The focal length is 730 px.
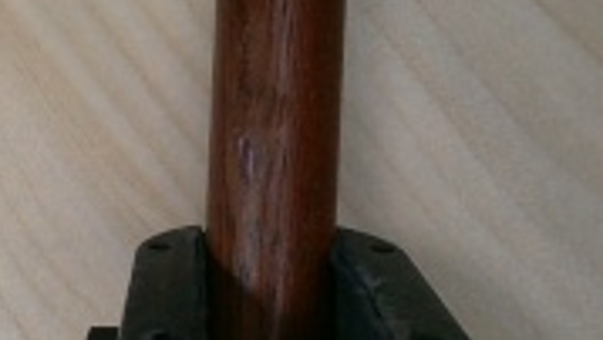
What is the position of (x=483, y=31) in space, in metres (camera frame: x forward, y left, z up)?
(0.123, -0.028, 0.021)

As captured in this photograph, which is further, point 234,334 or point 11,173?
point 11,173

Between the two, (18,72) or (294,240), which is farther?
(18,72)

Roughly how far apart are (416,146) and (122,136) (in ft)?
0.152

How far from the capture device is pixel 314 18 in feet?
0.286

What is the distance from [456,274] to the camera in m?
0.118

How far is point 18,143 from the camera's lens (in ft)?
0.376

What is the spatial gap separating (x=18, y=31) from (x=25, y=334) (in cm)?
5.0

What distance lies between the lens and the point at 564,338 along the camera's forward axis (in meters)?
0.118

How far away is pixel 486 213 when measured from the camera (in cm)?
11.9

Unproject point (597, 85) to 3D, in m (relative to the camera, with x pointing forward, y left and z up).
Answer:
(0.124, -0.045, 0.013)

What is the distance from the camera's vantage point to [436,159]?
120 millimetres

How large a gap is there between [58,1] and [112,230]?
0.127ft

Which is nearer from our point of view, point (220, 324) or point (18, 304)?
point (220, 324)

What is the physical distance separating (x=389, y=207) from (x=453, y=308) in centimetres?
1.9

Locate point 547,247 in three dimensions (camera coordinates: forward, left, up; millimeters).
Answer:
(120, -37, -12)

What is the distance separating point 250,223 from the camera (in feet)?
0.277

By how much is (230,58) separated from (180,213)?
0.036 metres

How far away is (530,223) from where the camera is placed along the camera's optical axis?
0.393 feet

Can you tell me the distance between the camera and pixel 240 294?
8.4 centimetres

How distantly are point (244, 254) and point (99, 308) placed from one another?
0.040m
